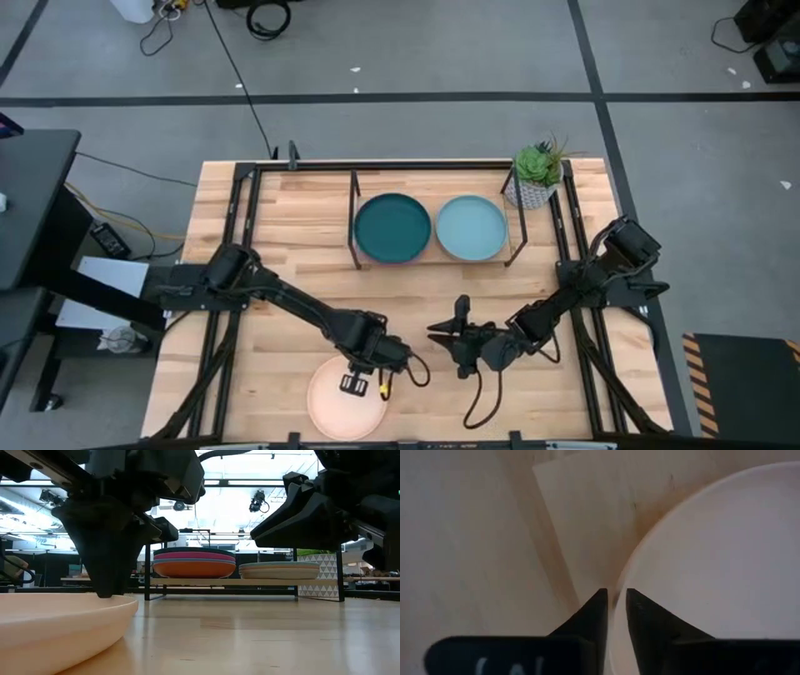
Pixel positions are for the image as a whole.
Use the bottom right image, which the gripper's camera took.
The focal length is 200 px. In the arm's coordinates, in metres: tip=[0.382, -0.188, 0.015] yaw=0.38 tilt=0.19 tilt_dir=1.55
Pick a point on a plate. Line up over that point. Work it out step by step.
Plate: at (700, 569)
Going straight down, the gripper lands at: (612, 582)
Error right in the image: about 0.063 m
Error up in the image: about 0.009 m
Image right, in the arm's axes = (cos(yaw), sin(yaw)) = (cos(0.38), sin(0.38)) = (0.929, 0.371)
Image up, in the arm's axes = (-sin(yaw), cos(yaw)) = (-0.371, 0.929)
Move = error right * image right + error up * image up = 0.063 * (0.929, 0.371) + 0.009 * (-0.371, 0.929) = (0.055, 0.032) m
New position = tip + move = (0.382, -0.188) + (0.055, 0.032) = (0.437, -0.156) m
Length of the move = sqrt(0.055^2 + 0.032^2) = 0.064 m
Already lined up (within 0.02 m)? 0.064 >= 0.02, so no
